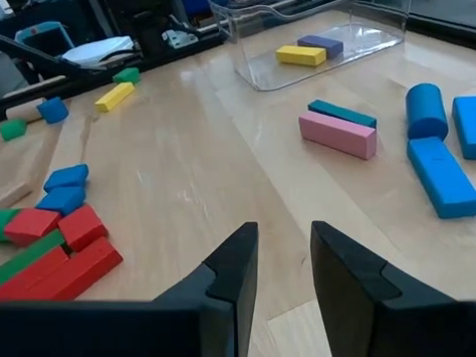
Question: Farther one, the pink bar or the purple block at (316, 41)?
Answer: The purple block.

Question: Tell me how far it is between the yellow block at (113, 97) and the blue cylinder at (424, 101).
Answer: Roughly 44 cm.

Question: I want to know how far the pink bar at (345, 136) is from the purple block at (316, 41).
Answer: Roughly 22 cm.

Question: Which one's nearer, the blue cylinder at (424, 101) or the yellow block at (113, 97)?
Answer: The blue cylinder.

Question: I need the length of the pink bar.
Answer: Roughly 8 cm.

